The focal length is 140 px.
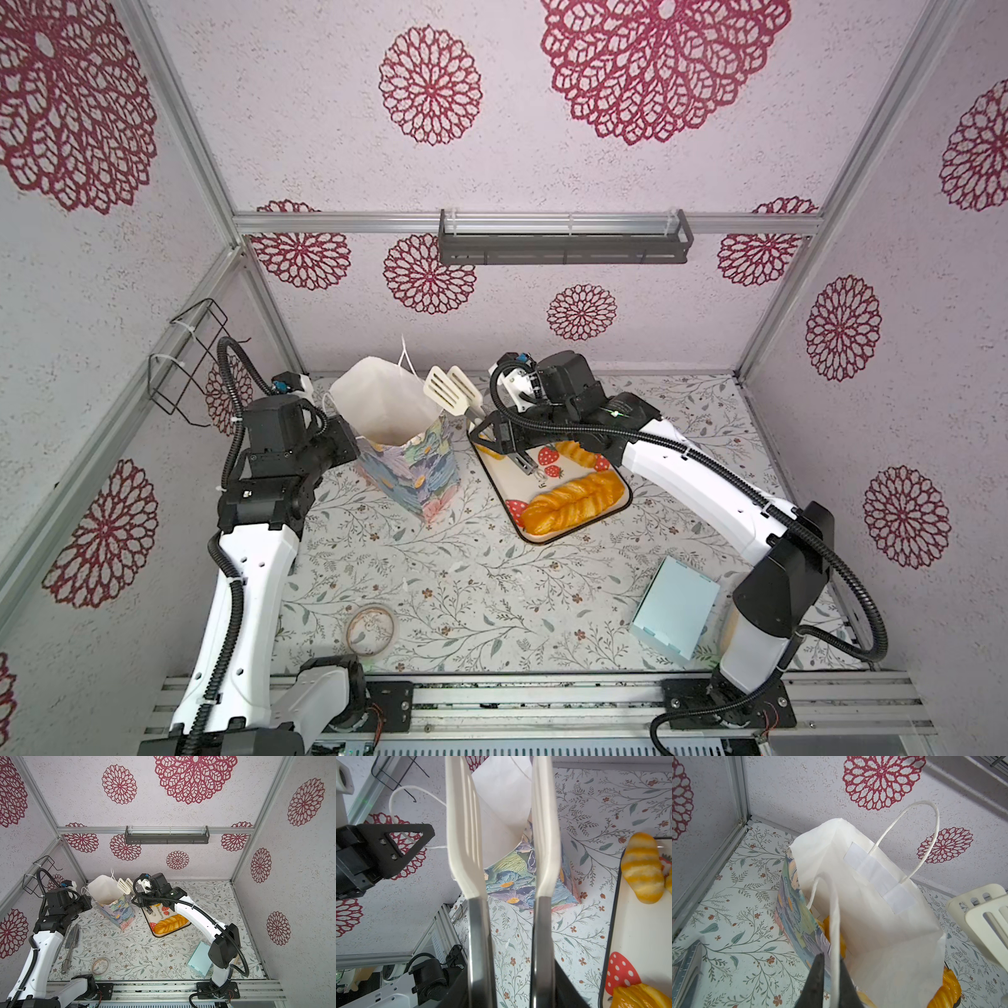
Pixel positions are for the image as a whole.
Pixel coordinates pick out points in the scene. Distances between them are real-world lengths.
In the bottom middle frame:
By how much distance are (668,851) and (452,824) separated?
0.398m

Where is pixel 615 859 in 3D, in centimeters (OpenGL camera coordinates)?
(26.1, 5.0, -30.9)

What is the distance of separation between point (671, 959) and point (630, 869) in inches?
5.98

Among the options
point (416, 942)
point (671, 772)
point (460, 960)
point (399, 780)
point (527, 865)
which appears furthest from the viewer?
point (416, 942)

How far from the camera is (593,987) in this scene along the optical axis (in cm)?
27.1

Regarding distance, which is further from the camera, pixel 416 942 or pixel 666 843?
pixel 416 942

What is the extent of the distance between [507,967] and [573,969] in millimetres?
175

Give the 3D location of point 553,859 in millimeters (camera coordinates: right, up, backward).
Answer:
(24, 10, -65)

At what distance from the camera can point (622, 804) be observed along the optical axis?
333 millimetres

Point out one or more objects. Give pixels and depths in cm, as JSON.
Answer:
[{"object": "tray", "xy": [653, 930], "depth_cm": 23.8}]

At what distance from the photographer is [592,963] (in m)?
0.282

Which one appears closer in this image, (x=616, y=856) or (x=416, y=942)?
(x=616, y=856)

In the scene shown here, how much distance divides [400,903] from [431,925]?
17.2 cm

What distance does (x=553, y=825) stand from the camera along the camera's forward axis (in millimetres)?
66

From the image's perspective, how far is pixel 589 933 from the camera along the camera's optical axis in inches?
11.82

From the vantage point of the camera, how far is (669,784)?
28.3 centimetres

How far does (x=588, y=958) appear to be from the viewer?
289mm

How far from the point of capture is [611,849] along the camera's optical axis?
320mm
